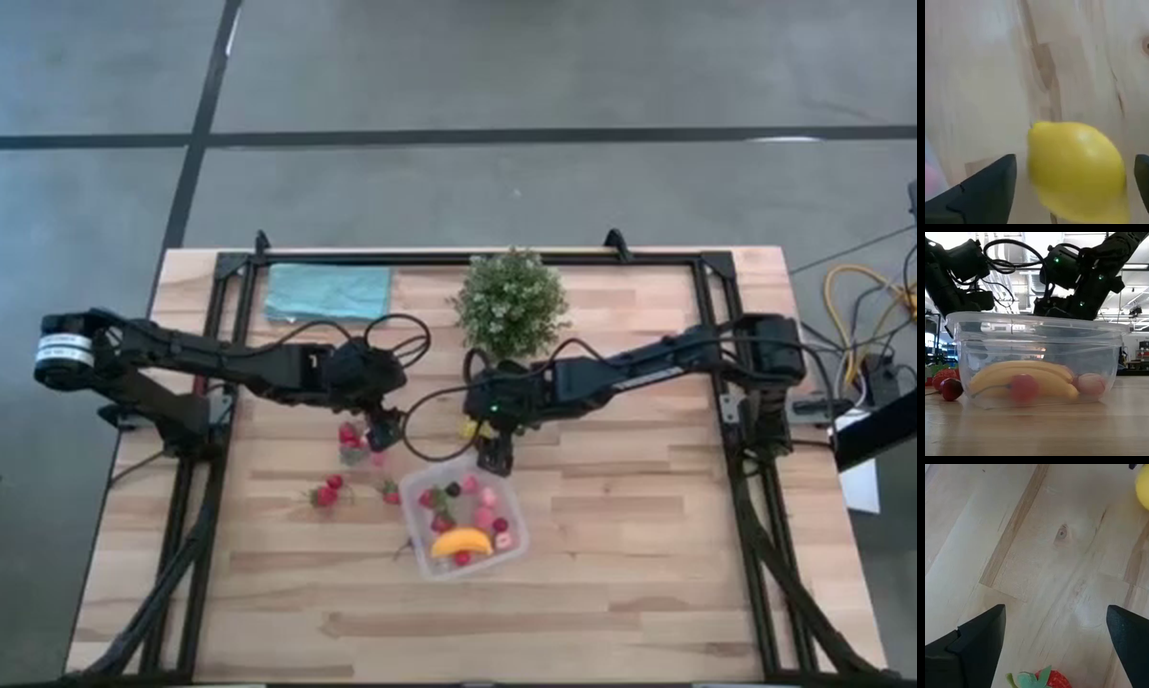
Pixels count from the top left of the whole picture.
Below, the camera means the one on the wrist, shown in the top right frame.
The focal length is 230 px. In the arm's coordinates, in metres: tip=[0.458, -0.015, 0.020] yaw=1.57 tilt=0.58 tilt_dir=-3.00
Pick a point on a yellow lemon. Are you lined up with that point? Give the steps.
Yellow lemon: at (1079, 173)
Where the gripper would land: (1082, 164)
Error right in the image: about -0.001 m
Error up in the image: about -0.004 m
Image right, in the arm's axes = (cos(yaw), sin(yaw)) = (cos(1.57), sin(1.57)) = (0.001, 1.000)
Image up, in the arm's axes = (-sin(yaw), cos(yaw)) = (-1.000, 0.001)
Move = error right * image right + error up * image up = -0.001 * (0.001, 1.000) + (-0.004) * (-1.000, 0.001) = (0.004, -0.001) m
New position = tip + move = (0.458, -0.015) + (0.004, -0.001) = (0.462, -0.016) m
Distance to move = sqrt(0.004^2 + (-0.001)^2) = 0.004 m
Lined up (within 0.02 m)? 0.004 < 0.02, so yes
